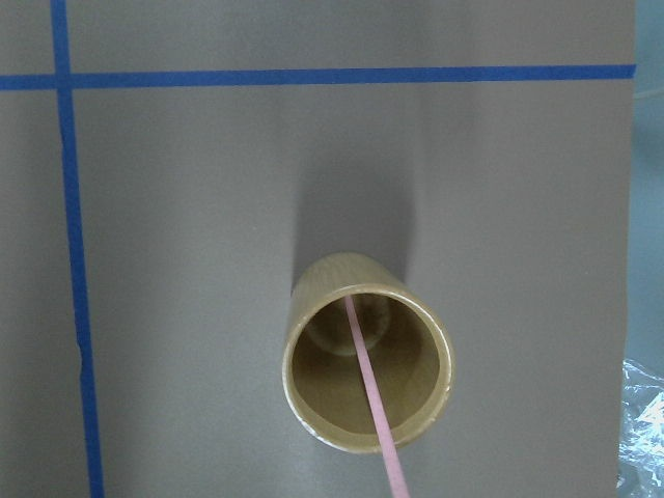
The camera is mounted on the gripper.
The surface at (364,116) lies at roughly 33.3 centimetres from the camera.
Along the camera's viewing axis, the surface at (40,250) is 32.9 centimetres out.
The z-distance from the camera to the surface at (92,441) is 34.6 centimetres.
From the lens, the surface at (208,20) is about 31.9 centimetres away.
